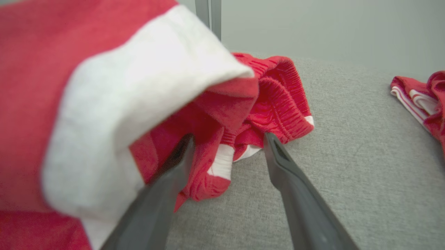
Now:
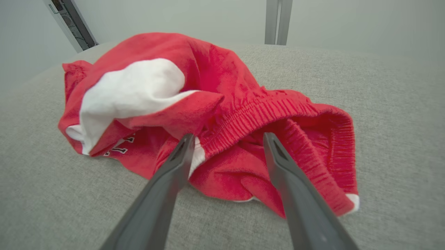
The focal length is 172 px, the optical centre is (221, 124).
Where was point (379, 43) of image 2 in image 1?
[306, 41]
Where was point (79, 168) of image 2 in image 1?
out of view
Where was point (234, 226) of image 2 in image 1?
out of view
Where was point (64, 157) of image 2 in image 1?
out of view
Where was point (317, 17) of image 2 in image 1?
[247, 12]
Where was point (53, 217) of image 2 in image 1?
out of view
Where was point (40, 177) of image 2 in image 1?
out of view
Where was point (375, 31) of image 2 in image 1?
[302, 29]
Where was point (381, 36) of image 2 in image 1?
[308, 34]
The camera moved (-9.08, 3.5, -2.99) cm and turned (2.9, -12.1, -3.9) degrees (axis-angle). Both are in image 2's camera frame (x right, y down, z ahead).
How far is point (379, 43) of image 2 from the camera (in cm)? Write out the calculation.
Match in image 1: (306, 41)
Lens distortion: too large to triangulate
Depth: about 47.6 cm
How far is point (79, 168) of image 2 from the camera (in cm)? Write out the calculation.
Match in image 1: out of view, so can't triangulate
Depth: about 16.3 cm
